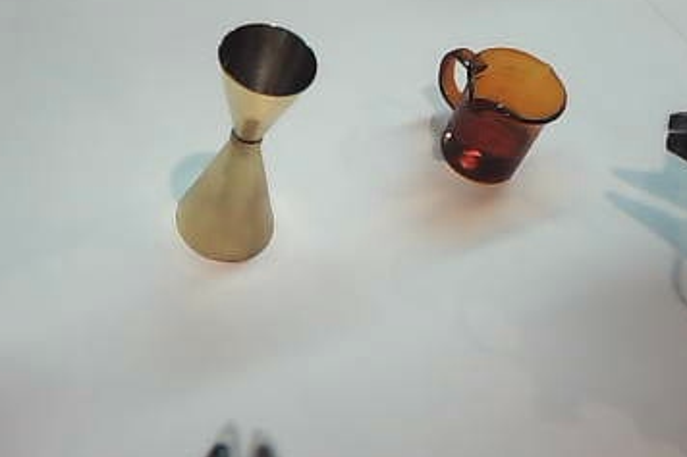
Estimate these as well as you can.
Prompt: Is there more horizontal room between the jigger and the right edge of the photo than between it and the left edge?
A) yes
B) no
Response: A

Prompt: From the camera's view, to catch the jigger before it topples sideways into the cup, put the support on its left or right side?
A) right
B) left
Response: A

Prompt: Which edge of the photo, right or left, is the cup nearer to?
A) left
B) right
Response: B

Prompt: If you rotated this photo by 180 degrees, would the jigger be the lower of the two, compared with the cup?
A) no
B) yes
Response: A

